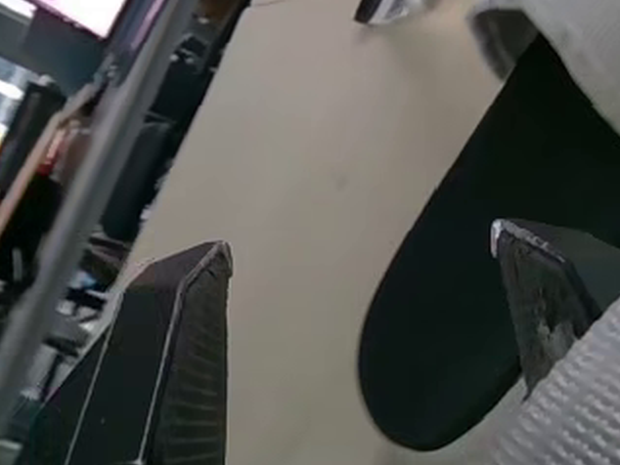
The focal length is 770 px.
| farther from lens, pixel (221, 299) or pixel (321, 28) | Pixel (321, 28) |
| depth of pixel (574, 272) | 8.0 centimetres |
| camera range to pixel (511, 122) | 23.6 centimetres |
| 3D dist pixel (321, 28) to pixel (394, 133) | 16.5 centimetres |
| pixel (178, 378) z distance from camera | 7.0 centimetres |
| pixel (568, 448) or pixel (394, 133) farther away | Pixel (394, 133) |
